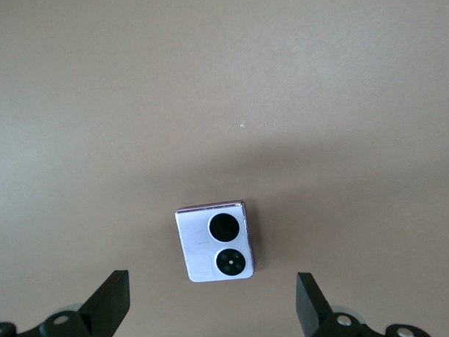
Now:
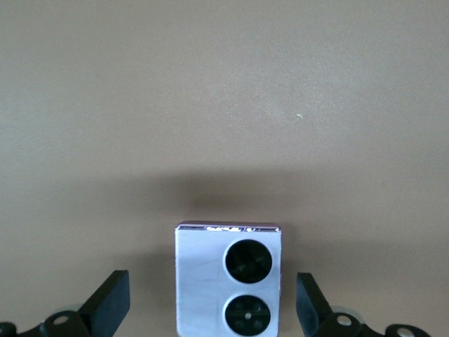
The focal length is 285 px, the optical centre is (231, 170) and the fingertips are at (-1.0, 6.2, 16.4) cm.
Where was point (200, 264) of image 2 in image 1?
[194, 234]
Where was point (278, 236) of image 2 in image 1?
[240, 208]
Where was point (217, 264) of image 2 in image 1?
[205, 232]
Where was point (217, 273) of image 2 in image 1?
[206, 238]
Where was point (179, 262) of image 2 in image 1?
[181, 234]
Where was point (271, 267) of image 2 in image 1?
[239, 229]
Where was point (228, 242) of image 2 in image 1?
[209, 217]
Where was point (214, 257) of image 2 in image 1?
[202, 228]
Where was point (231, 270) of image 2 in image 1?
[214, 235]
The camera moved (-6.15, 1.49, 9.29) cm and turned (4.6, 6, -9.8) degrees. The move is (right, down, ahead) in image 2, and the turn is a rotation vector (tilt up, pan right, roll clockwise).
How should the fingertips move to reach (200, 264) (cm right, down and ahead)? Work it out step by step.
Same point in image 1: (194, 234)
Lens distortion: small
Corrected for the turn = (194, 234) rotated by (-4.6, -6, 9.8) degrees = (149, 250)
Disparity in x = 149 - 200 = -51 px
Pixels from centre = 149 - 231 = -82 px
Depth = (focal length × move right - pixels from centre × move ahead) / disparity = (285 × (-6.15) - (-82) × 9.29) / (-51) = (-1752.75 - (-761.78)) / (-51) = -990.97 / (-51) = 19.4 cm
Right of the camera = (x - centre x) × depth / focal length = (200 - 231) × 19.4 / 285 = -2.1 cm
Down from the camera = (y - centre y) × depth / focal length = (264 - 170) × 19.4 / 285 = 6.4 cm
From the fingertips = (right, down, depth) - fingertips = (-2.1, 6.4, 19.4) - (-1.0, 6.2, 16.4) = (-1.1, 0.2, 3.0) cm
Between the fingers? no
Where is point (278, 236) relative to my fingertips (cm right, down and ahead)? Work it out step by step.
Same point in image 1: (240, 208)
Lens distortion: small
Corrected for the turn = (240, 208) rotated by (-4.6, -6, 9.8) degrees = (201, 230)
Disparity in x = 201 - 278 = -77 px
Pixels from centre = 201 - 231 = -30 px
Depth = (focal length × move right - pixels from centre × move ahead) / disparity = (285 × (-6.15) - (-30) × 9.29) / (-77) = (-1752.75 - (-278.7)) / (-77) = -1474.05 / (-77) = 19.1 cm
Right of the camera = (x - centre x) × depth / focal length = (278 - 231) × 19.1 / 285 = 3.1 cm
Down from the camera = (y - centre y) × depth / focal length = (236 - 170) × 19.1 / 285 = 4.4 cm
From the fingertips = (right, down, depth) - fingertips = (3.1, 4.4, 19.1) - (-1.0, 6.2, 16.4) = (4.1, -1.8, 2.7) cm
Between the fingers? no
